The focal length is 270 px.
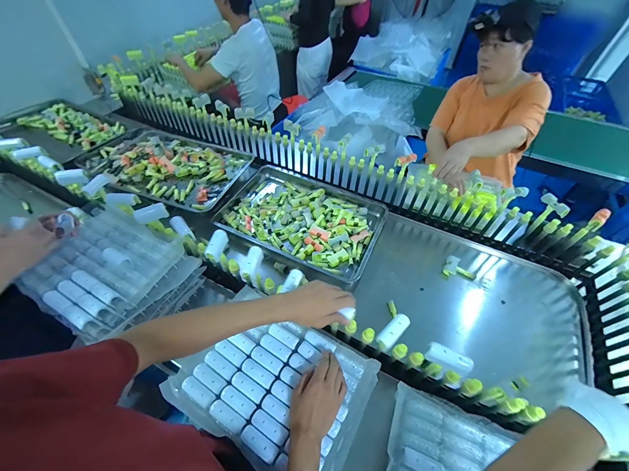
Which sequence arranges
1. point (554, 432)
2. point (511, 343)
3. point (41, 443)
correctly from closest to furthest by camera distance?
point (41, 443) < point (554, 432) < point (511, 343)

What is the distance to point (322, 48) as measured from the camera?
224.1 cm

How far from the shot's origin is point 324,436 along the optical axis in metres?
0.51

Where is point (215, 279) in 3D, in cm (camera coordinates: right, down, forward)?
(-32.1, 14.1, 87.0)

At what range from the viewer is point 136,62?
160.5 centimetres

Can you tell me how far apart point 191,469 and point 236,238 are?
2.351ft

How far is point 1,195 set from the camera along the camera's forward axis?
1.15 meters

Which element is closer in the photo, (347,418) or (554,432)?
(554,432)

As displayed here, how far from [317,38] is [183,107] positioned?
172.5cm

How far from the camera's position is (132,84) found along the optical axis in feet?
4.40

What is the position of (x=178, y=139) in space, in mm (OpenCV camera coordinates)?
(-638, -450, 1266)

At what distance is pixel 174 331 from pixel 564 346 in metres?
1.04

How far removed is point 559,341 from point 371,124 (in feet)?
3.63

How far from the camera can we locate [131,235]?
749 mm

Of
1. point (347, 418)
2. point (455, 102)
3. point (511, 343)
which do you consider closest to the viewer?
point (347, 418)

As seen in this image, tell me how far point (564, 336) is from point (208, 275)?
3.612 feet

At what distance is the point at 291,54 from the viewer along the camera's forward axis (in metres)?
2.42

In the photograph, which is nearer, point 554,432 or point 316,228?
point 554,432

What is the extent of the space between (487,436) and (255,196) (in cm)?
100.5

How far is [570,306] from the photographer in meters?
0.87

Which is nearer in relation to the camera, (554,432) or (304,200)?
(554,432)

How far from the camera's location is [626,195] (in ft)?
4.63

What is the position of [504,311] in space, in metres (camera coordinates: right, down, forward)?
(0.688, 0.276, 0.976)
